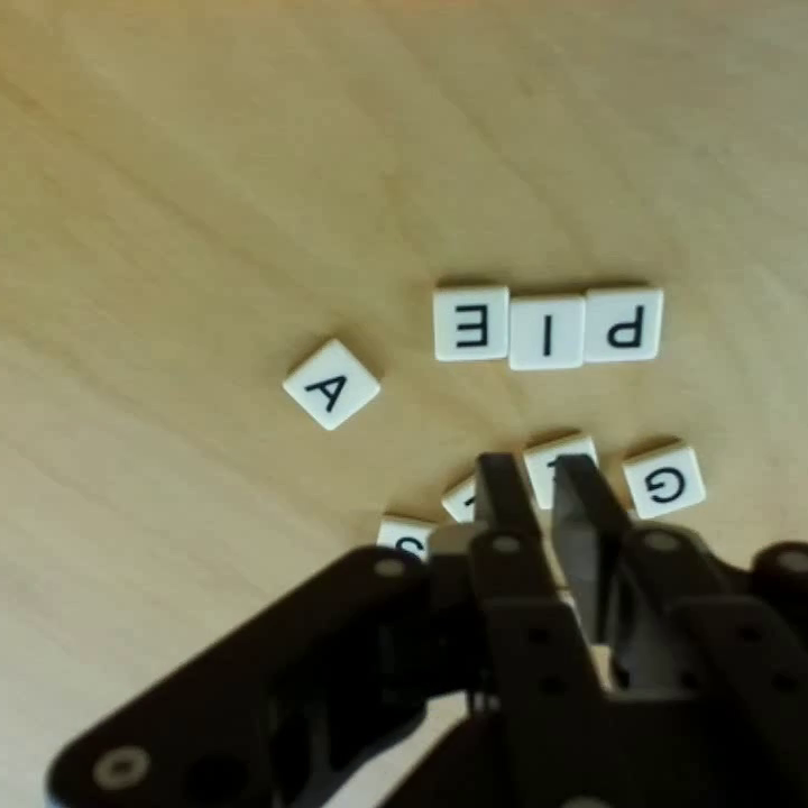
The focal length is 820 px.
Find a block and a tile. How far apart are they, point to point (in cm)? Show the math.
Block: pixel (332, 385), depth ≈ 21.4 cm
Tile: pixel (622, 310), depth ≈ 20.3 cm
Gap in the image plane ≈ 7.4 cm
Depth gap = 21.4 − 20.3 = 1.1 cm
Distance = √(gap in the image plane² + depth gap²) = √(7.4² + 1.1²) = 7.5 cm
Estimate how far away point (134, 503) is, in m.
0.235
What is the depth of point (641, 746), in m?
0.087
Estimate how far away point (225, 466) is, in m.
0.229
